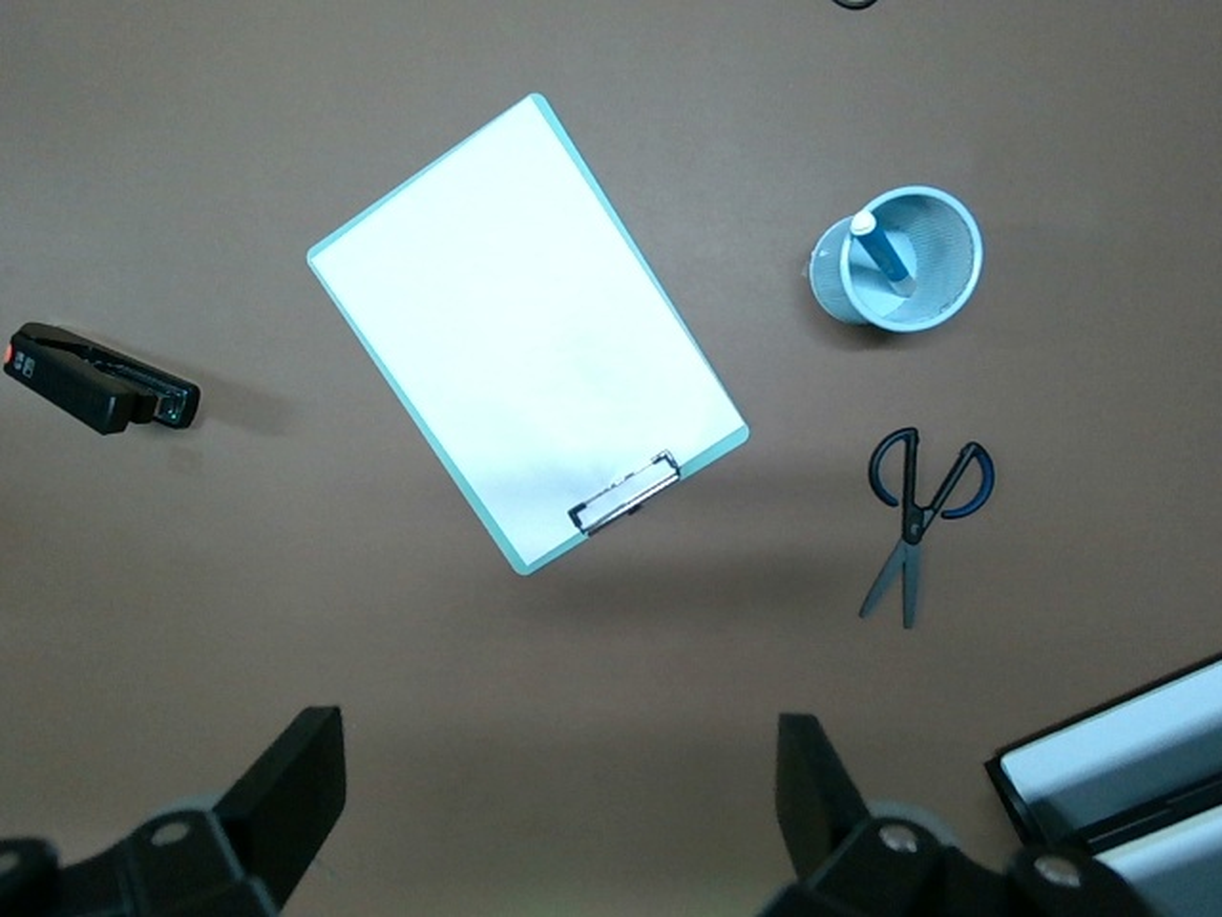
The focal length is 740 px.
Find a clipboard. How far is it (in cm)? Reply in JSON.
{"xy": [493, 285], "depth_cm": 57.6}
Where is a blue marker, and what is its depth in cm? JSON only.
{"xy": [863, 228], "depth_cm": 44.7}
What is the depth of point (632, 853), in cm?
65.0
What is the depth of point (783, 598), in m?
0.607
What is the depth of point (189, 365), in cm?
59.9
